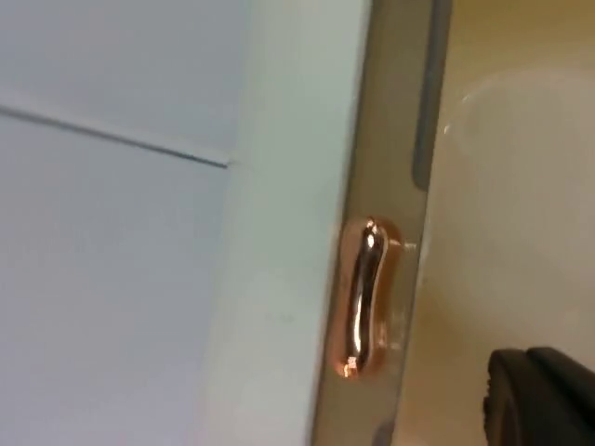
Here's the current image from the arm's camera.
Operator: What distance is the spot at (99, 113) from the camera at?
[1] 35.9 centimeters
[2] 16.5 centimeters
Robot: 1
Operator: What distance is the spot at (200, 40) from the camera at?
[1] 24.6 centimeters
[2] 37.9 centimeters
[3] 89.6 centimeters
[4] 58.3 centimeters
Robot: 2
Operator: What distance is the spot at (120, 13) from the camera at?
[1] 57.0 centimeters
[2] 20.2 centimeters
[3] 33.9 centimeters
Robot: 3
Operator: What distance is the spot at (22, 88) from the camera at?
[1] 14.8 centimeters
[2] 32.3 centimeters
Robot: 2
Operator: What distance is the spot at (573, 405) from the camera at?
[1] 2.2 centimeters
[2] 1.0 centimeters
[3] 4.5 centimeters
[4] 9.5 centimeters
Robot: 4
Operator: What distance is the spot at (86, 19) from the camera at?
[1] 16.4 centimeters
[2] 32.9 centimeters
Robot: 2
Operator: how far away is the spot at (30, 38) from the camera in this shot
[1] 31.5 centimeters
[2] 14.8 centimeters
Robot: 1
